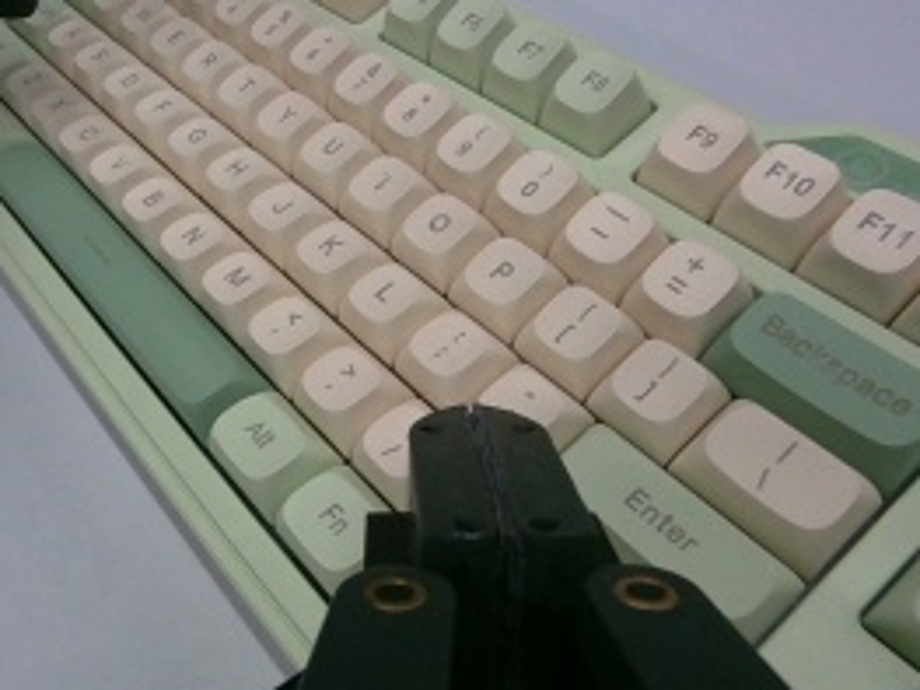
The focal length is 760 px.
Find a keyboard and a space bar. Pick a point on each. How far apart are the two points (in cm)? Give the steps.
Keyboard: at (341, 215), depth: about 17.4 cm
Space bar: at (187, 359), depth: about 15.5 cm
Difference in the image plane: about 4.5 cm
Depth difference = 17.4 - 15.5 = 1.9 cm
Distance = sqrt(difference in the image plane^2 + depth difference^2) = sqrt(4.5^2 + 1.9^2) = 4.9 cm
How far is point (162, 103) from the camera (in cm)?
20.0
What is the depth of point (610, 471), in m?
0.124
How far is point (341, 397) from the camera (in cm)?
14.1
